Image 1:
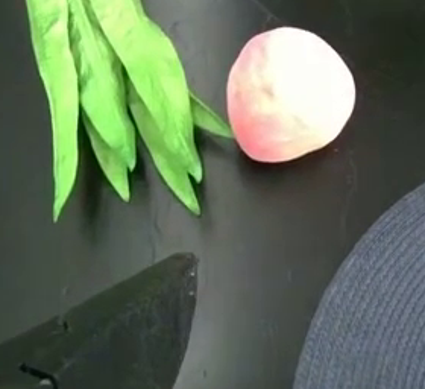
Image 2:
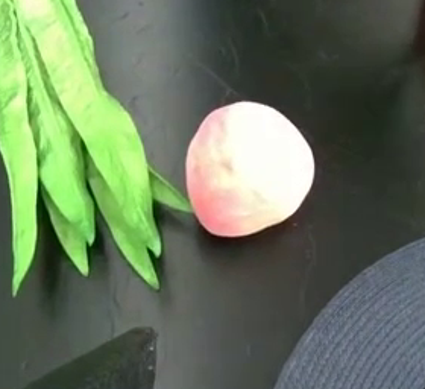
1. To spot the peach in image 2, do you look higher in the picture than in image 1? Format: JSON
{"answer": "no"}
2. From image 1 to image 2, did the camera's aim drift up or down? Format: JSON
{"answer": "up"}
